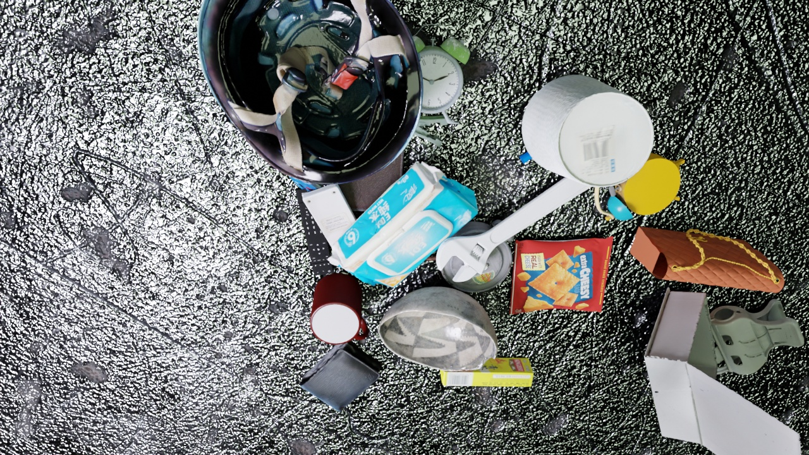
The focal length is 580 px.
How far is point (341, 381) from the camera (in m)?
0.94
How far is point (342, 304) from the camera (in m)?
0.83
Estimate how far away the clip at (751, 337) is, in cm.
93.7
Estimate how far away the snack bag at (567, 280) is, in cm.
87.7
